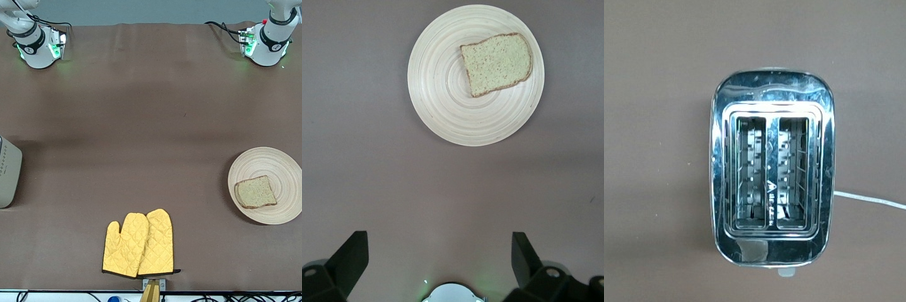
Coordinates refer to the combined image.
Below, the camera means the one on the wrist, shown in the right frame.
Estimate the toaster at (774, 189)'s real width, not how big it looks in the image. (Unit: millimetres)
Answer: About 154 mm.
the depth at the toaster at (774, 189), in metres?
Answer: Roughly 0.432 m.
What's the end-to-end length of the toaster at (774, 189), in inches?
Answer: I'd say 9.7 in.
